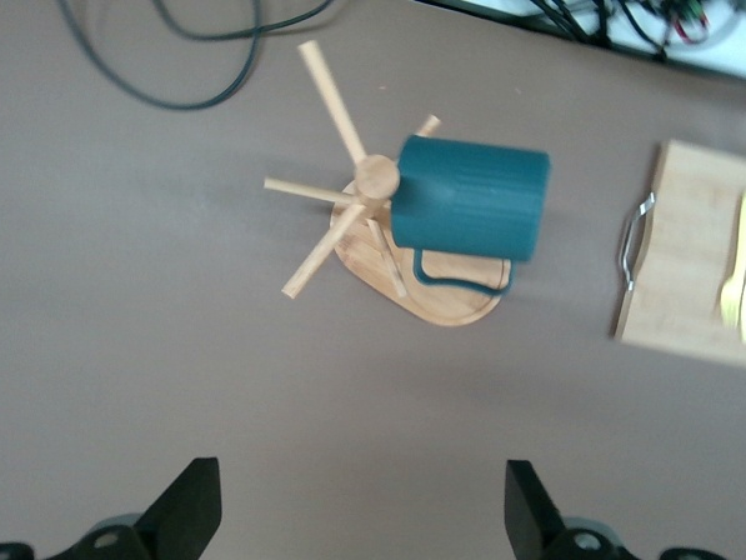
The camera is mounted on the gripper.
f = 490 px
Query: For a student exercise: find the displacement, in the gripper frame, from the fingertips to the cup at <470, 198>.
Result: Right: 0.059 m, up: 0.117 m, forward: 0.155 m.
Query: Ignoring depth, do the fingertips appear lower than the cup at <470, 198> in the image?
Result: Yes.
